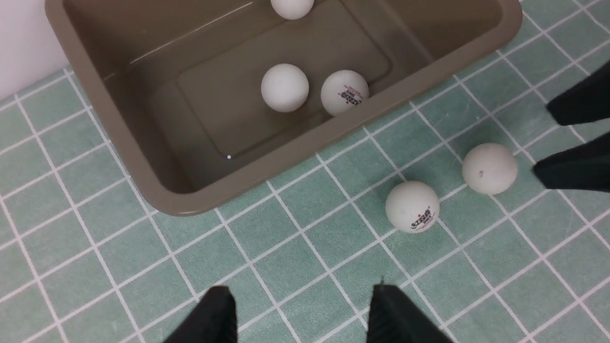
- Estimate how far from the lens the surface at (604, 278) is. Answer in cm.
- The surface at (604, 278) sits about 42.3 centimeters away.
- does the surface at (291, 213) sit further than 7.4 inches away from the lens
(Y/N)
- Y
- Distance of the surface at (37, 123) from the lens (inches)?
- The surface at (37, 123) sits about 19.1 inches away.
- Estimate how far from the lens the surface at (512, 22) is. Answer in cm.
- 41.3 centimeters or so.
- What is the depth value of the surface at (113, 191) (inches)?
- The camera is 17.9 inches from the surface at (113, 191).
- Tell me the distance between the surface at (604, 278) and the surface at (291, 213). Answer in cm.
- My estimate is 24.1 centimeters.
